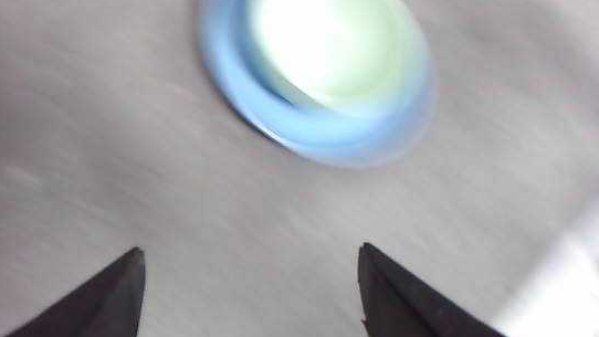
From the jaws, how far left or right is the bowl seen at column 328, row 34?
2.6 inches to the right
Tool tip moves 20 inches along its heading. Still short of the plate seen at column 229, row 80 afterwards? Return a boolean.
false
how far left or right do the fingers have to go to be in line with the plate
0.8 inches to the left
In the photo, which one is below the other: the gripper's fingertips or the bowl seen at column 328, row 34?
the gripper's fingertips
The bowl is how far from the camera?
roughly 17.8 inches
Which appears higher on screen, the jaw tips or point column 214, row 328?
the jaw tips
